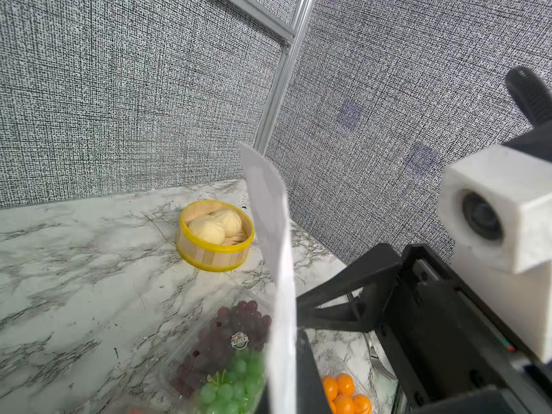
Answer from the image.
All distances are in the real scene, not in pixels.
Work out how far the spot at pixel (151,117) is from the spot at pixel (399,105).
61.0 centimeters
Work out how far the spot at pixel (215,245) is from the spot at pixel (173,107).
34.2 centimeters
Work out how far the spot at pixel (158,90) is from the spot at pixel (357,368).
67.8 centimeters
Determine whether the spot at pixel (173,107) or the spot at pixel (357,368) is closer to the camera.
The spot at pixel (357,368)
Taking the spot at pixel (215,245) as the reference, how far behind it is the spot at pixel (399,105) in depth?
13.0 centimeters
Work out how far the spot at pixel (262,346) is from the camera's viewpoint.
34.2 centimeters
